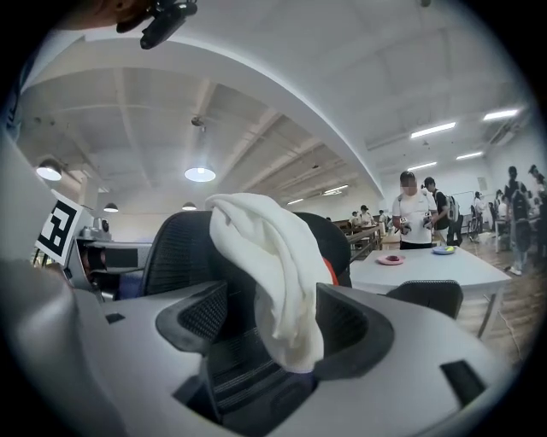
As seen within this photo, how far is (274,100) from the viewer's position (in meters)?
0.797

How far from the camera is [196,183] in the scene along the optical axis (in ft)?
17.430

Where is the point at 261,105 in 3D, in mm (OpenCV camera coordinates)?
(-235, -2444, 2208)

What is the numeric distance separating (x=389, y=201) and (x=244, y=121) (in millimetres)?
6662

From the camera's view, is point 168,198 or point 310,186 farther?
point 310,186

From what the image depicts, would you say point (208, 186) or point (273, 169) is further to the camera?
point (208, 186)

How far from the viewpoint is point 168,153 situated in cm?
287.9

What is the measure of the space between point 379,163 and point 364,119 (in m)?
2.729

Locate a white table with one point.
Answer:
[428, 265]

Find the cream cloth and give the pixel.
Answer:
[265, 256]

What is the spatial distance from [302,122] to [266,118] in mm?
2080

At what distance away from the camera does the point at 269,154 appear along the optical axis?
4.106m

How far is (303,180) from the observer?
5650 mm

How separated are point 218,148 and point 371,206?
269.73 inches

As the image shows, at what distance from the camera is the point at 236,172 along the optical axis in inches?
198.96

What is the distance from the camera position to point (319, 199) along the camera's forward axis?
658.6 centimetres

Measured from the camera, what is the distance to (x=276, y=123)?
2749mm

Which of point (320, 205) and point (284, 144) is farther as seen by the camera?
point (320, 205)

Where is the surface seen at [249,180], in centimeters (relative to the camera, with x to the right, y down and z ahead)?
(-109.3, -187.8, 592.1)
